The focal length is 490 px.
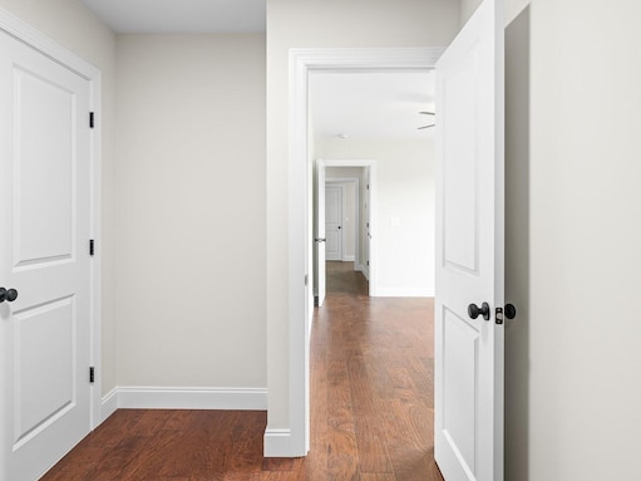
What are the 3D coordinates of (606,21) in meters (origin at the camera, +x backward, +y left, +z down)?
(-1.20, -0.72, -0.55)

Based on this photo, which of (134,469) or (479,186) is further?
(134,469)

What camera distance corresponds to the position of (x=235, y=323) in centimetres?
315

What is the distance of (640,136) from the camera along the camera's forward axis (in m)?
1.08

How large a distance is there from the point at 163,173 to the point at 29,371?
138cm

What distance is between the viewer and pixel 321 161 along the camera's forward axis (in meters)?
7.03

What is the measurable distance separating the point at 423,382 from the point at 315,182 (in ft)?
12.7

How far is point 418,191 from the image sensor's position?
7683mm

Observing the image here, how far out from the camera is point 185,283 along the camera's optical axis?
316 centimetres

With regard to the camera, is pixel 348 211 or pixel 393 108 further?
pixel 348 211

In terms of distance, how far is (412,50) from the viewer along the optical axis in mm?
2470

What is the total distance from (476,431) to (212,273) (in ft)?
6.24

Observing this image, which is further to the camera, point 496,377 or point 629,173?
point 496,377

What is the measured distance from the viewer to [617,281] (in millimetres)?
1170

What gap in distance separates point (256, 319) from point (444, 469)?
4.70 feet

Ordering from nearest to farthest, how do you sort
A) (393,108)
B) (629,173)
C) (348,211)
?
(629,173) < (393,108) < (348,211)

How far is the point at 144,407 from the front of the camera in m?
3.17

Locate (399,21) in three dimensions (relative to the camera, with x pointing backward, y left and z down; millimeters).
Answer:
(-2476, -406, -1122)

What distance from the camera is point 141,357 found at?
3169 mm

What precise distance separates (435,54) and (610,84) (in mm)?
1407

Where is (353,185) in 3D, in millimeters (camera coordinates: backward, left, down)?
(-13298, -897, -1519)

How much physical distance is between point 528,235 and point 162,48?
255 cm

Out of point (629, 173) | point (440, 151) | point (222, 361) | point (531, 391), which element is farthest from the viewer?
point (222, 361)
